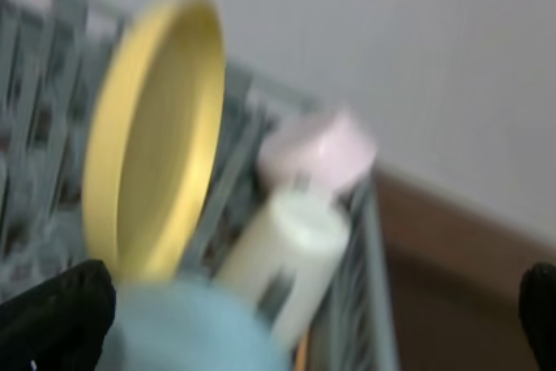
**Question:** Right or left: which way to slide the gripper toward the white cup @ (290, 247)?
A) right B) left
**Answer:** B) left

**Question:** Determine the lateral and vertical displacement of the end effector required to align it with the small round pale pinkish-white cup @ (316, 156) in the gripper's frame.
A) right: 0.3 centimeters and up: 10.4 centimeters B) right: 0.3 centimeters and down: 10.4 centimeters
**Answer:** B) right: 0.3 centimeters and down: 10.4 centimeters

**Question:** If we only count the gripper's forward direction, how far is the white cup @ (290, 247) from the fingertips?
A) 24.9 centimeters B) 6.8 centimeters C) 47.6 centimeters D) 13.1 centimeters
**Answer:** D) 13.1 centimeters

